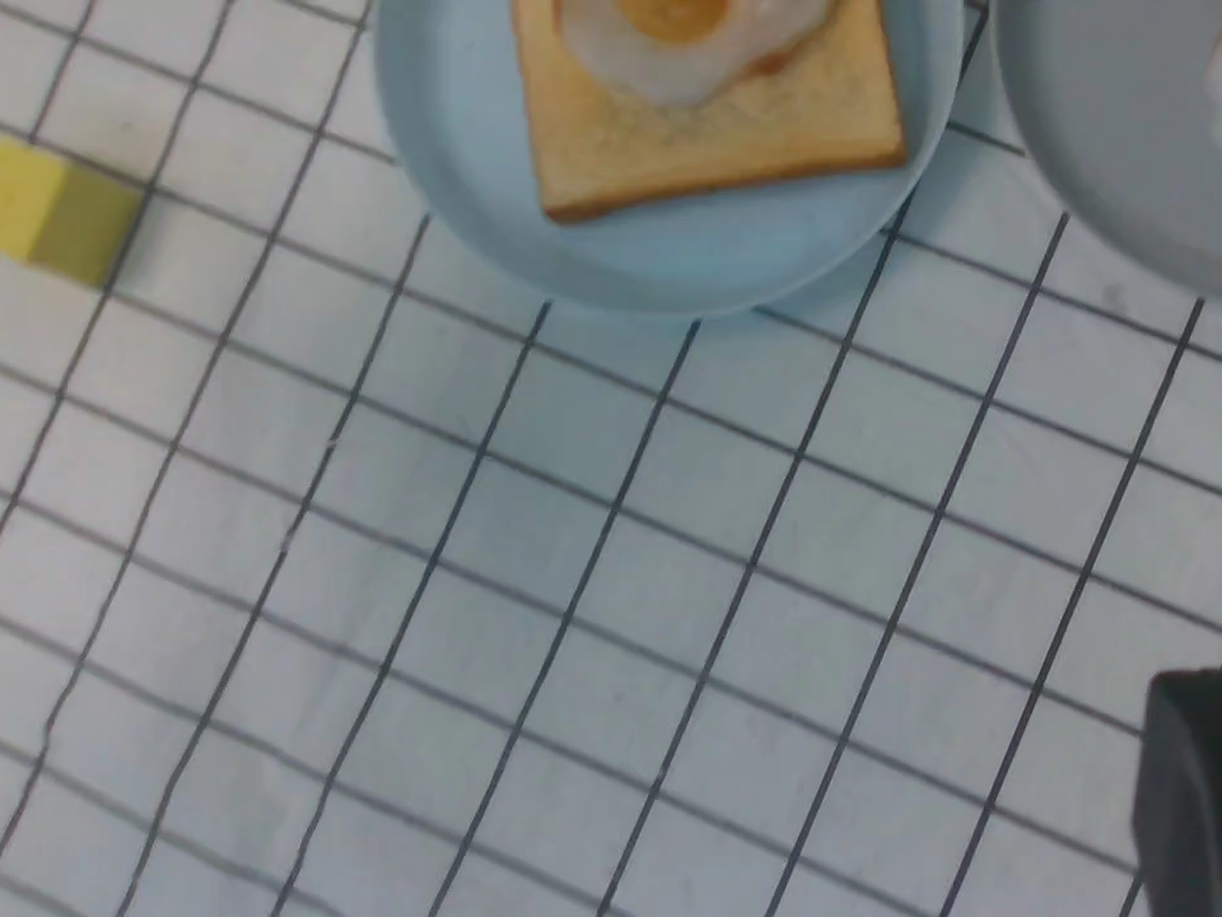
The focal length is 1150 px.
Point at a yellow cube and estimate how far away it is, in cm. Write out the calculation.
Position in the image: (35, 205)
Opposite edges: (17, 260), (60, 158)
Size in pixels = √((60 - 17)² + (260 - 158)²) = 111 px
Real size ≈ 3.5 cm
Depth = focal length · real size / size in pixels = 1150 · 3.5 / 111 = 36.3 cm
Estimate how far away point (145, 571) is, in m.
0.390
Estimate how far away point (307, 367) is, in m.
0.390
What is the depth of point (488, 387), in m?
0.382
